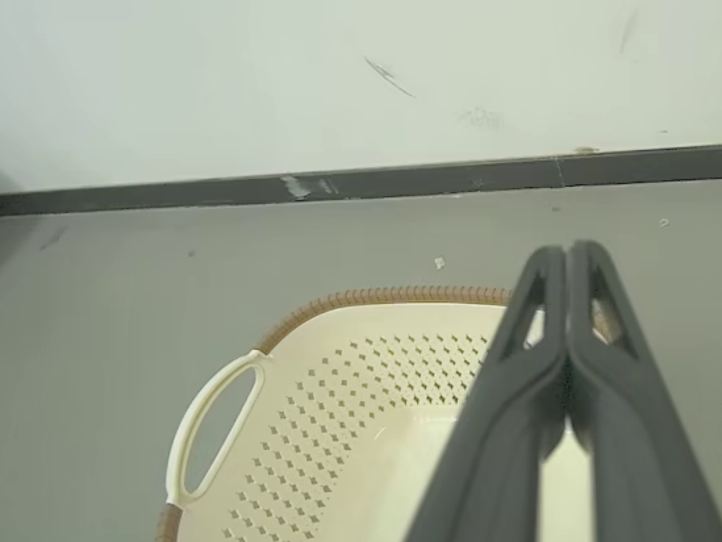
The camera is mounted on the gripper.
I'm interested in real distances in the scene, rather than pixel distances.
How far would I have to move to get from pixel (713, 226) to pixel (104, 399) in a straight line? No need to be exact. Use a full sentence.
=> Pixel (713, 226) and pixel (104, 399) sit about 672 mm from each other.
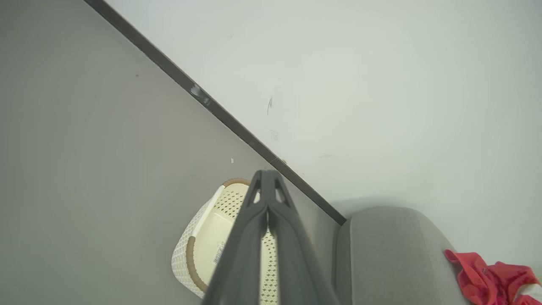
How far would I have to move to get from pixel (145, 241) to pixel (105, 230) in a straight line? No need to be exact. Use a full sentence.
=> Pixel (145, 241) and pixel (105, 230) sit about 75 mm from each other.
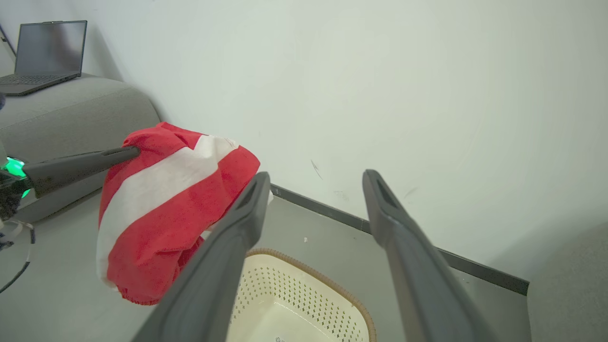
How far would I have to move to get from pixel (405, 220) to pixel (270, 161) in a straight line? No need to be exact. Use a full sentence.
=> Pixel (405, 220) and pixel (270, 161) sit about 656 mm from each other.
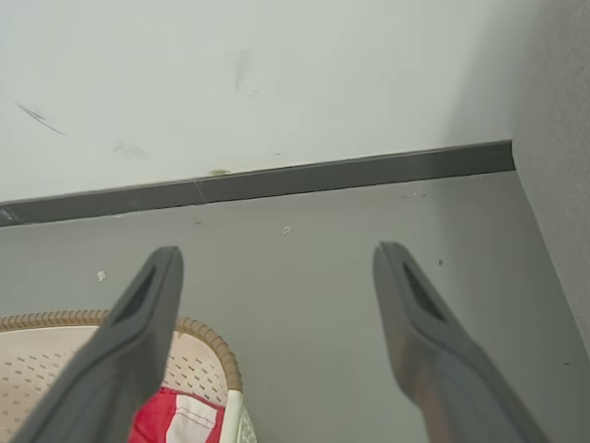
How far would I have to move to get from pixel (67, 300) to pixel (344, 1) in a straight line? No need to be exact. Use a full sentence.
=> Pixel (67, 300) and pixel (344, 1) sit about 460 mm from each other.
